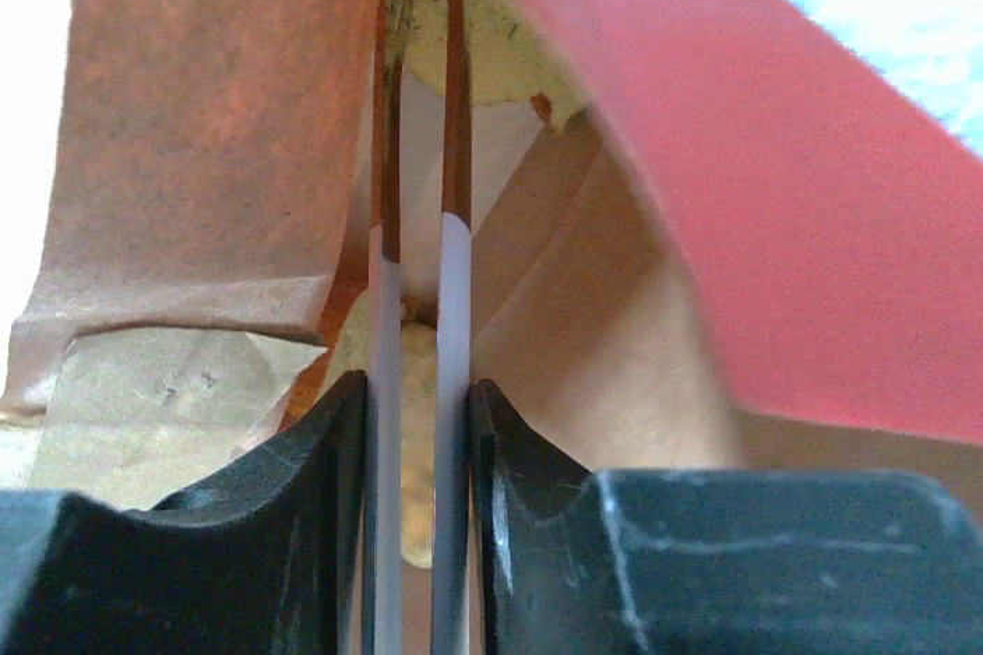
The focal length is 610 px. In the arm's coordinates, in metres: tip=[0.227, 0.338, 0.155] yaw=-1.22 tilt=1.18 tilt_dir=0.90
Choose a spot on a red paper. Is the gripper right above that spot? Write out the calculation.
Red paper: at (848, 225)
Spot straight below the gripper: (689, 375)
Error right in the image ≈ 0.051 m
Error up in the image ≈ 0.049 m
Image right, in the arm's axes = (cos(yaw), sin(yaw)) = (cos(-1.22), sin(-1.22)) = (0.344, -0.939)
Image up, in the arm's axes = (-sin(yaw), cos(yaw)) = (0.939, 0.344)
Move = error right × image right + error up × image up = 0.051 × (0.344, -0.939) + 0.049 × (0.939, 0.344) = (0.064, -0.031) m
Target = tip + move = (0.227, 0.338) + (0.064, -0.031) = (0.291, 0.307) m
Length of the move = √(0.064² + (-0.031)²) = 0.071 m
Lined up (within 0.02 m)? 0.071 ≥ 0.02, so no
